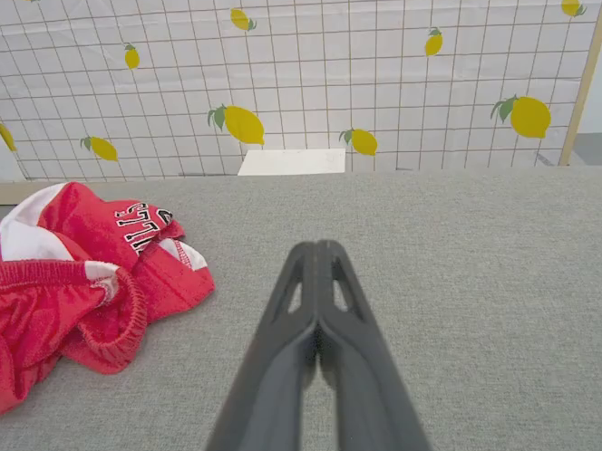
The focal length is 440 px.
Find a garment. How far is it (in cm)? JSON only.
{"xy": [87, 270], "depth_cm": 27.1}
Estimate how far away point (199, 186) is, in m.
0.460
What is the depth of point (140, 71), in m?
0.911
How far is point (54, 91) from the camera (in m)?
0.955
